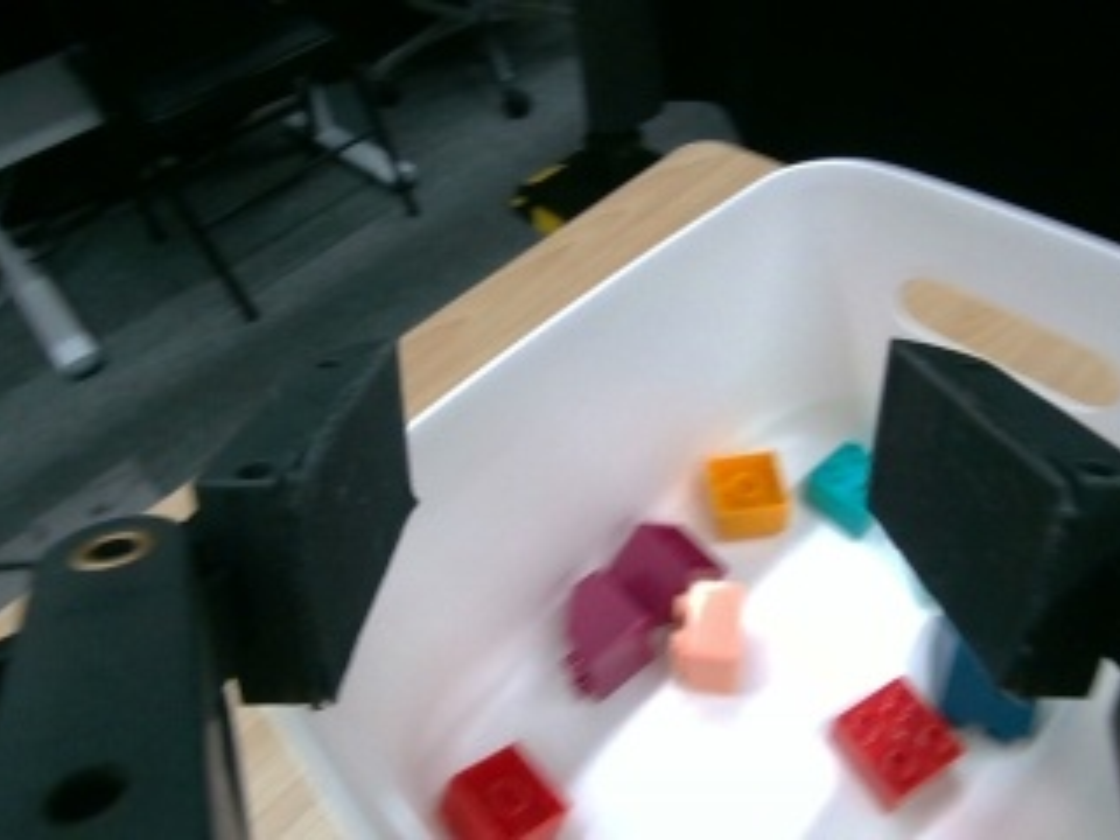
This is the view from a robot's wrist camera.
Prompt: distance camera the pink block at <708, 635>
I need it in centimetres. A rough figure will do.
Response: 28 cm

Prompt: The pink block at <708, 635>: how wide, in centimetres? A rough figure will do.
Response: 3 cm

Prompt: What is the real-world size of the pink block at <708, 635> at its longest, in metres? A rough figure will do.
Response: 0.04 m

